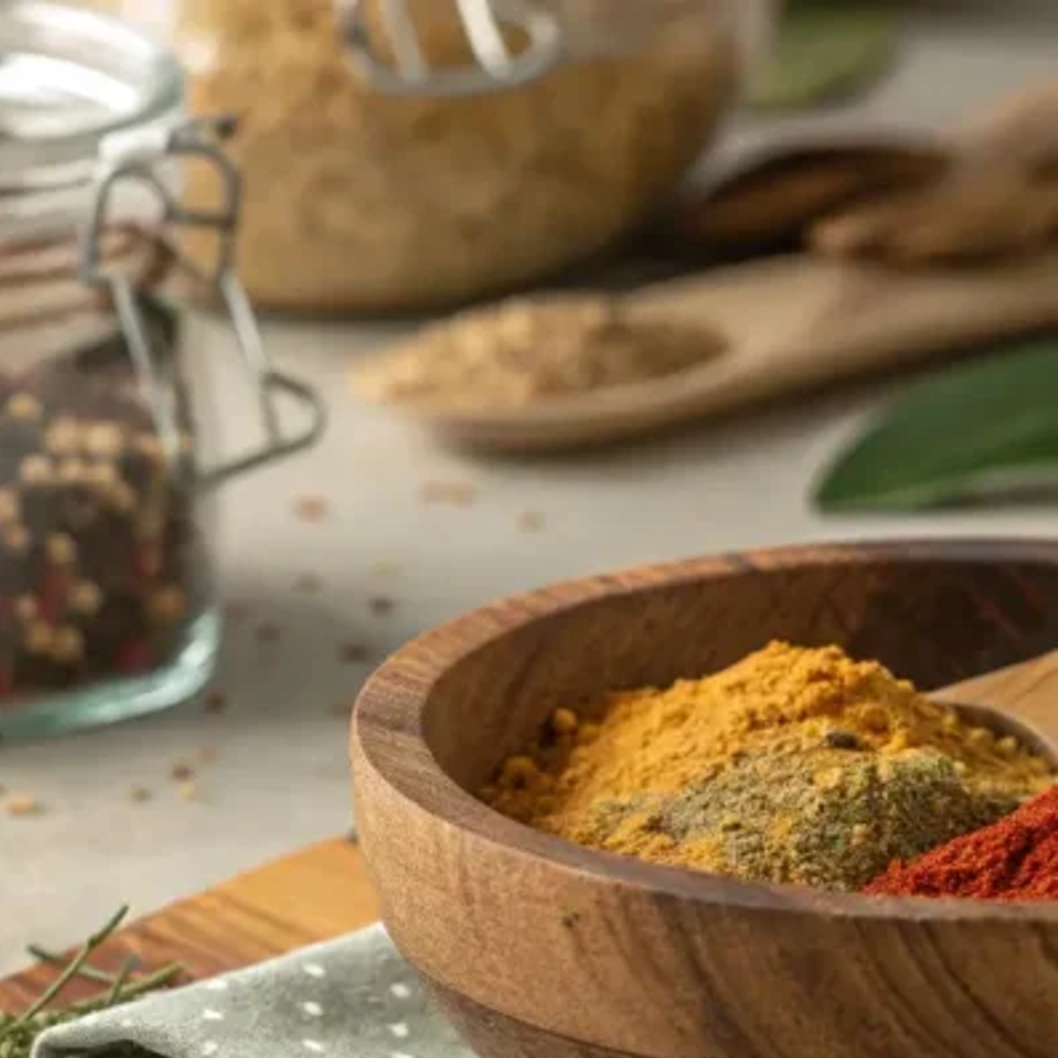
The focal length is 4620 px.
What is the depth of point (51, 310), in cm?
74.5
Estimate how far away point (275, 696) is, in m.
0.779
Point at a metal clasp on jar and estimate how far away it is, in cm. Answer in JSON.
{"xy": [214, 275], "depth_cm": 78.4}
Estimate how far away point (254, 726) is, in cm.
76.5
